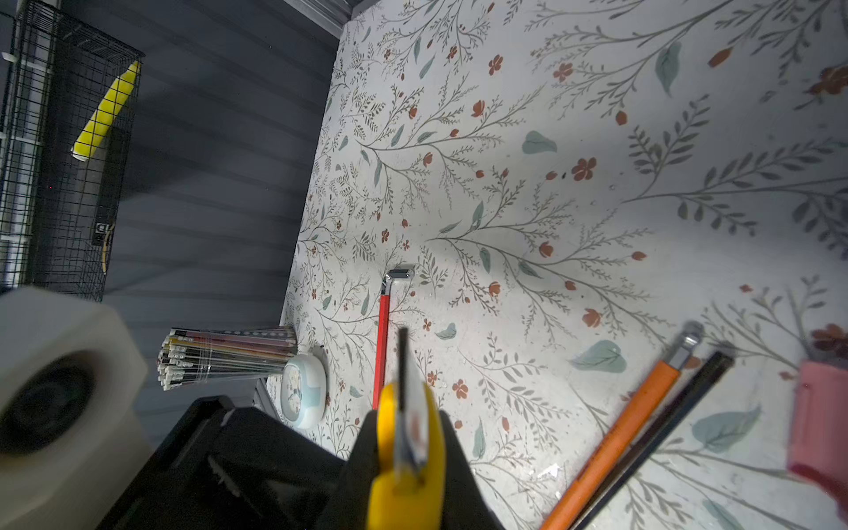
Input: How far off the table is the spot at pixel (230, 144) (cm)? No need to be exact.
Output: It's 14cm up.
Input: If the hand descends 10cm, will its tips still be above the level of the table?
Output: yes
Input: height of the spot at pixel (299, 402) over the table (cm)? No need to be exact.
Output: Its height is 4cm.
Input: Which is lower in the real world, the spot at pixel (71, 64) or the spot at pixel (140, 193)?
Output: The spot at pixel (140, 193) is lower.
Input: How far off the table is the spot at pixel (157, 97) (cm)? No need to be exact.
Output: It's 24cm up.
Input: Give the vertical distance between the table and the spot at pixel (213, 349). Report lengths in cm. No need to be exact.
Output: It's 13cm up.
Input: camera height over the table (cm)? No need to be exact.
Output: The camera is at 23cm.
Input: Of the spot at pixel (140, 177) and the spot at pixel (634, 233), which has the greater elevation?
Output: The spot at pixel (140, 177) is higher.
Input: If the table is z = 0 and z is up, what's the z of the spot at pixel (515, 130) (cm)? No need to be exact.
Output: Its height is 0cm.
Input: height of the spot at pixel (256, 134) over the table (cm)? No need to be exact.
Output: Its height is 10cm.
